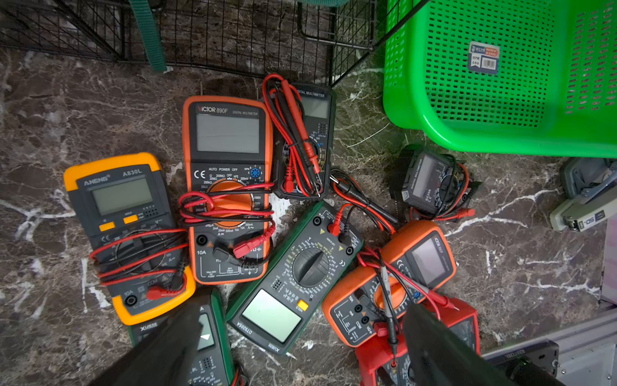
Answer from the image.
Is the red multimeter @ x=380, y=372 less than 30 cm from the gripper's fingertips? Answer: yes
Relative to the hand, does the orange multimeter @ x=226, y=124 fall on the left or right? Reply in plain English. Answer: Relative to the gripper, the orange multimeter @ x=226, y=124 is on the left.
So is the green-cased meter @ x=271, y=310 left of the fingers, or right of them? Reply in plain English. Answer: Horizontally, the green-cased meter @ x=271, y=310 is offset from the gripper to the left.
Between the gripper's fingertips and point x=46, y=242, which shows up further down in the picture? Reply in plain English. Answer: The gripper's fingertips are further down in the picture.
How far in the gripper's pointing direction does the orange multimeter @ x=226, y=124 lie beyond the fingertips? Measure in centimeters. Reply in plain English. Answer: The forward offset of the orange multimeter @ x=226, y=124 from the gripper's fingertips along the gripper's axis is 14.4 cm.
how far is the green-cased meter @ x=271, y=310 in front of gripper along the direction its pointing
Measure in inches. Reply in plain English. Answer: The fingertips would draw even with the green-cased meter @ x=271, y=310 after a forward move of 4.0 in.
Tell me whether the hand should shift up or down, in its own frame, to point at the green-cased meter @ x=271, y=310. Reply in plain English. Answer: For pointing at the green-cased meter @ x=271, y=310, the required vertical shift in the end effector's frame is down.
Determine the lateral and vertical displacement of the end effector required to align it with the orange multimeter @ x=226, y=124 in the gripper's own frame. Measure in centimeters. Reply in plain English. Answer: The sideways and vertical offset from the gripper's axis to the orange multimeter @ x=226, y=124 is 7.0 cm to the left and 5.1 cm up.
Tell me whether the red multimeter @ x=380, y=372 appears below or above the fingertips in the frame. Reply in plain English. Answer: In the frame, the red multimeter @ x=380, y=372 is below the fingertips.
